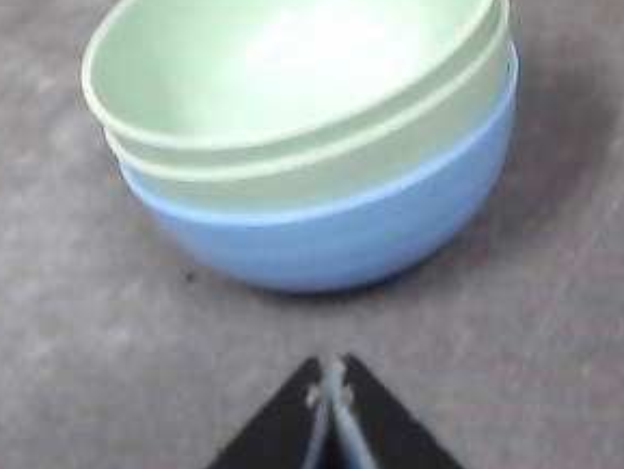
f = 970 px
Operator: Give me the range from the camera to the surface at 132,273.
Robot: 36.3 centimetres
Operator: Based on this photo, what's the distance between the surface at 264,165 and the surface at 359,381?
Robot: 14.5 centimetres
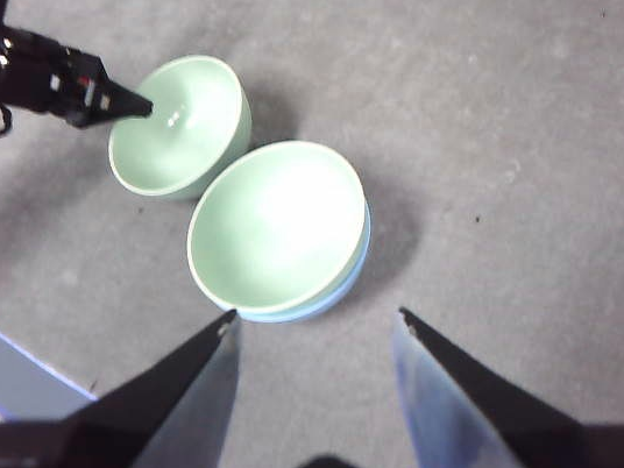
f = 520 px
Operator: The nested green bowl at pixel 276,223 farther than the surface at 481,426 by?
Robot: 33.9 centimetres
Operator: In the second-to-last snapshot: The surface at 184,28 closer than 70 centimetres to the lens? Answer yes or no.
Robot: yes
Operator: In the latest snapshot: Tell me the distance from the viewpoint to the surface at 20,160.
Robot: 55.8 centimetres
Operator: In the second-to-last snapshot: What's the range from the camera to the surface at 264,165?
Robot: 26.2 centimetres
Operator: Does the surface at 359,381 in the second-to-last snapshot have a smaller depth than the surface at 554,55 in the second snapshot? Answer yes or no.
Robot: yes
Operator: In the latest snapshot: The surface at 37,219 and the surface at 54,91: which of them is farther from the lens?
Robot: the surface at 37,219
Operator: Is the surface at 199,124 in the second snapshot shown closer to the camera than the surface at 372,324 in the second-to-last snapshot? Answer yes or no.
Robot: no
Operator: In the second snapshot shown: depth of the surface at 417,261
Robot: 40.5 centimetres
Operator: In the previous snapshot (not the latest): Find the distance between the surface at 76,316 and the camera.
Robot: 35.2 centimetres
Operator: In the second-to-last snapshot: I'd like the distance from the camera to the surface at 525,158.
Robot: 35.5 centimetres
